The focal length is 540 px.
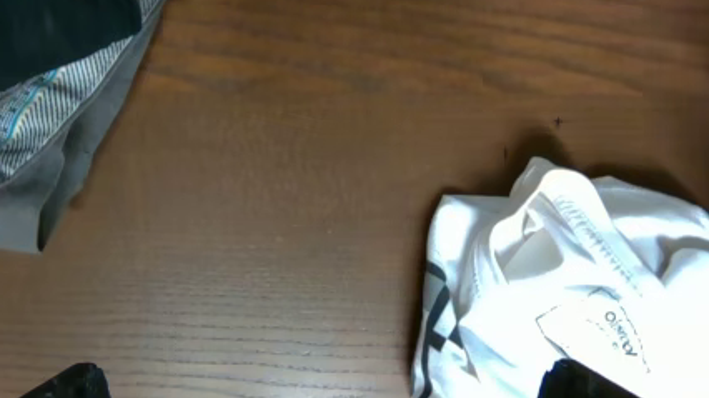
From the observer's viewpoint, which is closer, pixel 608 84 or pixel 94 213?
pixel 94 213

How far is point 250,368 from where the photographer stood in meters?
0.315

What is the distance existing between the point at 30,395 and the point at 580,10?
1.150ft

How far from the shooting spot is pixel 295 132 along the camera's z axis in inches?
12.38

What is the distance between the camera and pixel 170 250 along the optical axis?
0.307 metres

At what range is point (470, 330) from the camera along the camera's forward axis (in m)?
0.292

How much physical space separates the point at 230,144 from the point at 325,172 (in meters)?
0.057

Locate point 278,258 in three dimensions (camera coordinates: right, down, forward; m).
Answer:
(-0.045, 0.035, 0.316)

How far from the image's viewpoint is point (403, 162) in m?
0.324

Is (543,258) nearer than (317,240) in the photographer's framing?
Yes

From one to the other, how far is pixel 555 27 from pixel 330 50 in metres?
0.139

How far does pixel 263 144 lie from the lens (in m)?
0.312

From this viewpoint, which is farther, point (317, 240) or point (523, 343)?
point (317, 240)

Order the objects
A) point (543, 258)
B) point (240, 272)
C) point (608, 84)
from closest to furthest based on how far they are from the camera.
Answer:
point (543, 258)
point (240, 272)
point (608, 84)

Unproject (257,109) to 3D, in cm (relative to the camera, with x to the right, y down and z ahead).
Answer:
(-5.7, -5.2, 31.1)

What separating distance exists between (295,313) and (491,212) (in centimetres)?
12.8

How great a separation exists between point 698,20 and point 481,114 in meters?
0.153

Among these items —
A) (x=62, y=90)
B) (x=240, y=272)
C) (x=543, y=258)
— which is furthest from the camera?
(x=240, y=272)

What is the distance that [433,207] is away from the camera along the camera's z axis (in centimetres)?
32.7

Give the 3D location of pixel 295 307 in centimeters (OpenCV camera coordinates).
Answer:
(-3.5, 6.4, 31.8)

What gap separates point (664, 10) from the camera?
1.129 feet

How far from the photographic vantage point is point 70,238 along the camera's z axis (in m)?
0.299

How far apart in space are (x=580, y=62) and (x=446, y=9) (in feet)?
0.292
